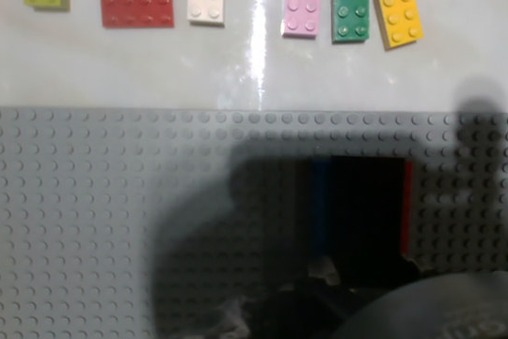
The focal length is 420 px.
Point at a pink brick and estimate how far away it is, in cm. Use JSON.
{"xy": [299, 27], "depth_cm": 19.5}
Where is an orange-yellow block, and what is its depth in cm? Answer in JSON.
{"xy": [400, 29], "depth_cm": 19.7}
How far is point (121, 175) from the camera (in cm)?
20.7
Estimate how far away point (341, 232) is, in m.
0.210
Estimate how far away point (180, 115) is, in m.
0.204
